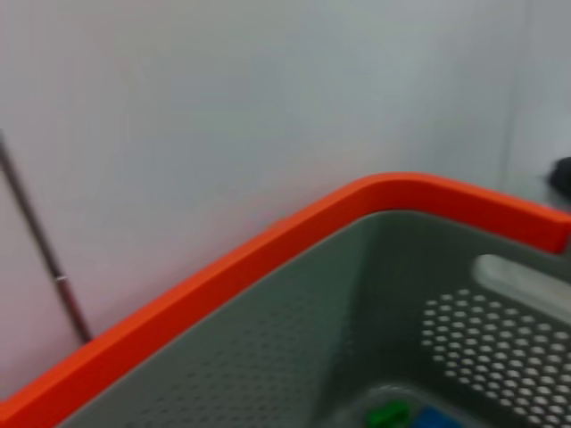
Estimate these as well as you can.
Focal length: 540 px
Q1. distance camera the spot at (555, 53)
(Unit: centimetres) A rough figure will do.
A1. about 52 cm

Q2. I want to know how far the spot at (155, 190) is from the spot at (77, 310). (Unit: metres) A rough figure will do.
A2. about 0.07 m

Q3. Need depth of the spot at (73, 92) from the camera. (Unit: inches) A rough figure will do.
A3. about 9 in

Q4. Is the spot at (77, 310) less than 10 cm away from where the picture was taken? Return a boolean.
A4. false

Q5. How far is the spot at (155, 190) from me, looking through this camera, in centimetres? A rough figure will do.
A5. about 26 cm

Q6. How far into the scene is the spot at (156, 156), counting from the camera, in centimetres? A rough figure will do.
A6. about 26 cm

